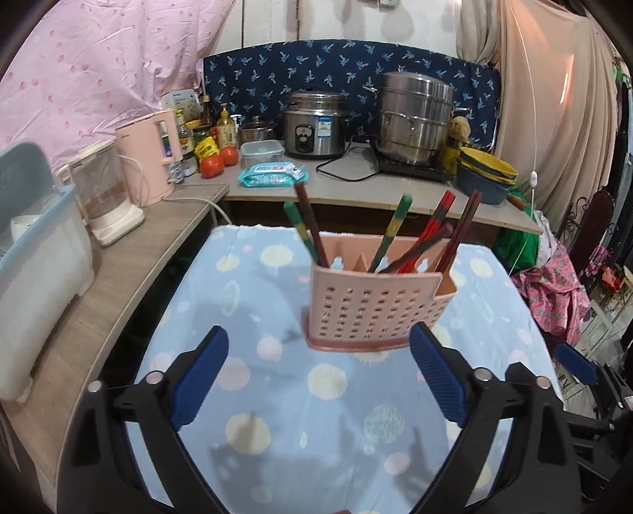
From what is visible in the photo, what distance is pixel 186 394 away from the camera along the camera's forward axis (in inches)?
2.62

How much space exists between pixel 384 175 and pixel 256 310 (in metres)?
0.641

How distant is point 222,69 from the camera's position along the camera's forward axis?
33.67 inches

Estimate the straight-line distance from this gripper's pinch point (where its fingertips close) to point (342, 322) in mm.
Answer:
160

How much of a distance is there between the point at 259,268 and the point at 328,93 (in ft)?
2.293

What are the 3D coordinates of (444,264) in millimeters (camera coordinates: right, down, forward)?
(165, 11, 286)

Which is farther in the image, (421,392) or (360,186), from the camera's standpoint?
(360,186)

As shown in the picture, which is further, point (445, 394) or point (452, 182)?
point (452, 182)

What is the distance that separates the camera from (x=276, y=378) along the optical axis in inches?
10.87

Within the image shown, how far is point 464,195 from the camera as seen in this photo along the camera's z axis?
71.4cm

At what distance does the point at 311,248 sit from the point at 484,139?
1120 mm

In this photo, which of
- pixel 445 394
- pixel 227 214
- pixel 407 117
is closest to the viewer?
pixel 445 394

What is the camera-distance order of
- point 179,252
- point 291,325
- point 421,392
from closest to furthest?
point 421,392
point 291,325
point 179,252

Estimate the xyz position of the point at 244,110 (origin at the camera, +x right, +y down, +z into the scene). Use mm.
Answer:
(-364, -730, 1020)

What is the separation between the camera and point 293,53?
799 mm

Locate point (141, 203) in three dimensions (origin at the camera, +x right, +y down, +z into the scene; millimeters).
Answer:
(-480, -145, 527)

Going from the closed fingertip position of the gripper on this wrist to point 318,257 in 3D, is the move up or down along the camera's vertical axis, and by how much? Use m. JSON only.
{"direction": "up", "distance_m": 0.034}

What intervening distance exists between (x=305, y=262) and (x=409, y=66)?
3.316 ft

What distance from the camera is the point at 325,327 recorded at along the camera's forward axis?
29.1 centimetres

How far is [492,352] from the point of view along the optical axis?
0.971 feet

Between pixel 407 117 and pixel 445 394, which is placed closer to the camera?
pixel 445 394

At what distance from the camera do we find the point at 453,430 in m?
0.213

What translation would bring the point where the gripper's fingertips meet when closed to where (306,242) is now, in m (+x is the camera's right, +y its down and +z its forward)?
(-0.009, -0.047, 0.073)

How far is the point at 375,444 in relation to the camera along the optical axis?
21.3 cm

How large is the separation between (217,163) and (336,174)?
1.327 feet

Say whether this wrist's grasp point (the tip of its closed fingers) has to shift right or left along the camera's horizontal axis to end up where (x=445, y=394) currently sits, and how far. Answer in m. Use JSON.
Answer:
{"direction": "right", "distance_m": 0.048}

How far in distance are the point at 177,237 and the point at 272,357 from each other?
30.9cm
